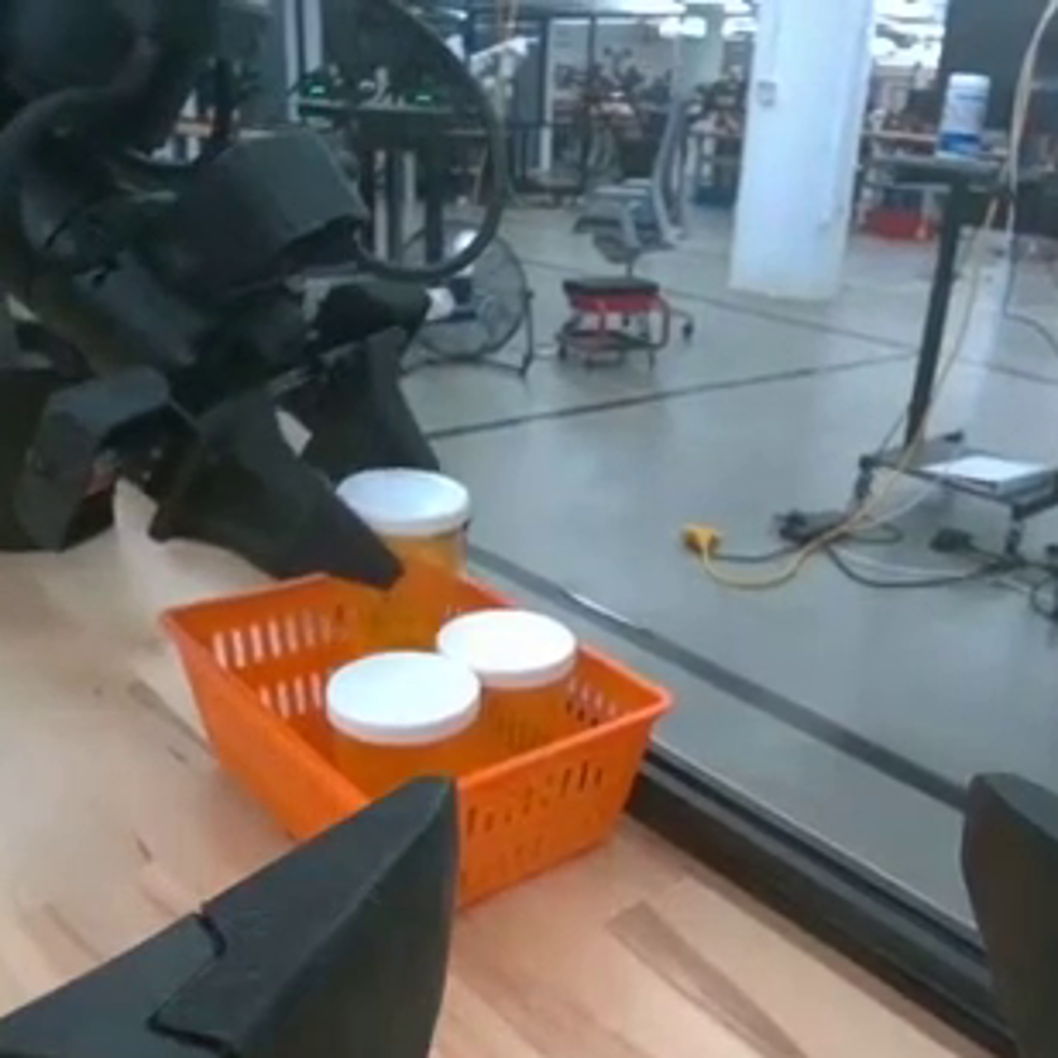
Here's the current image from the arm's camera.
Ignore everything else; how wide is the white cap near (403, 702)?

4.4 cm.

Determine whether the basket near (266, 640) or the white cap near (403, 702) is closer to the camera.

The white cap.

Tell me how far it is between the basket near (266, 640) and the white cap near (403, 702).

11.4 cm.

